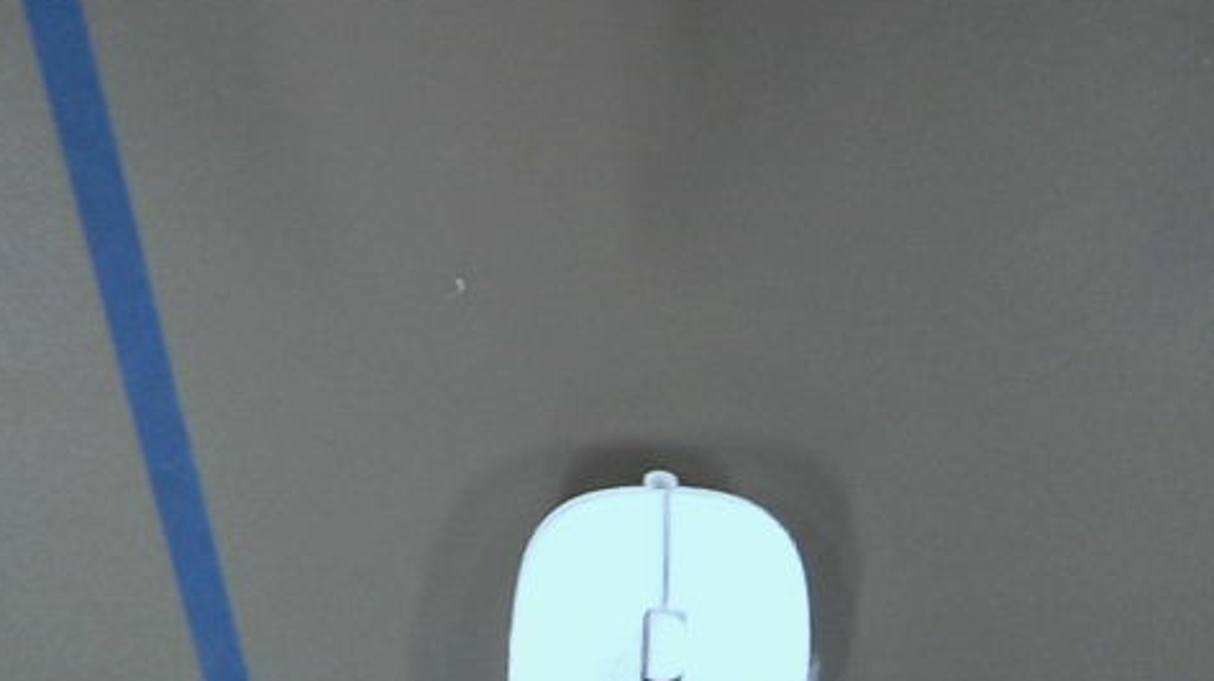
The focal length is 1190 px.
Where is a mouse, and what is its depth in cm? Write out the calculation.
Pixel: (656, 641)
Endpoints: (510, 634), (810, 634)
Apparent size = 810 - 510 = 300 px
Physical size ~ 5.8 cm
Distance = focal length * physical size / apparent size = 1190 * 5.8 / 300 = 23.0 cm
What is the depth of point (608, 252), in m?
0.223
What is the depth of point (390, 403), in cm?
23.8
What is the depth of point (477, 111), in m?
0.212
